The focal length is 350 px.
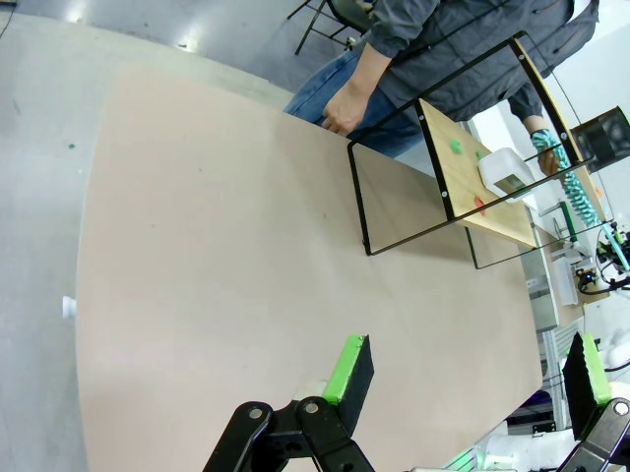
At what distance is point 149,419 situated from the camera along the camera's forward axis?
0.906 feet

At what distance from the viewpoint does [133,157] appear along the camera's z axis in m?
0.36

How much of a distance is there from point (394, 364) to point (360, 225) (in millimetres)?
238

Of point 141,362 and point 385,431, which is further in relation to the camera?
point 385,431

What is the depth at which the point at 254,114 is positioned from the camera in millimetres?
530

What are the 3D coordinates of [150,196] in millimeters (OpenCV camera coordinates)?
(-193, -65, 363)

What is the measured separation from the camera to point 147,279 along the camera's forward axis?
33.0 centimetres

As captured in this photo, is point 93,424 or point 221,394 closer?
point 93,424

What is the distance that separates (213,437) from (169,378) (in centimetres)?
7.5

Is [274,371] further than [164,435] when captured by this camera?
Yes

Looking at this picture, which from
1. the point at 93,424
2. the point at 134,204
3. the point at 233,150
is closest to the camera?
the point at 93,424

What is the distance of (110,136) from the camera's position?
34.0cm

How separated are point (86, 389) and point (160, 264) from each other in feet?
0.51

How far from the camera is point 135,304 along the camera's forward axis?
0.31 metres

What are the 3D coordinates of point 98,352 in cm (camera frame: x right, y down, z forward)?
(-19.8, 8.7, 26.5)

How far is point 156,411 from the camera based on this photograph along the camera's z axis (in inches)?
11.23

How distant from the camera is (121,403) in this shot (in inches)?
10.34

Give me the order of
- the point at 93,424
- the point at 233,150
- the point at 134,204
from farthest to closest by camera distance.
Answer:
the point at 233,150 → the point at 134,204 → the point at 93,424

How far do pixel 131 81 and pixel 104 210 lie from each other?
198 mm

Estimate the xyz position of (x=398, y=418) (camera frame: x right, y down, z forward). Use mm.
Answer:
(115, 249, 491)

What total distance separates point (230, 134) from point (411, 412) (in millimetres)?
511

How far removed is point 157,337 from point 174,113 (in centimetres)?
29.2

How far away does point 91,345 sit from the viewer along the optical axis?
10.29 inches
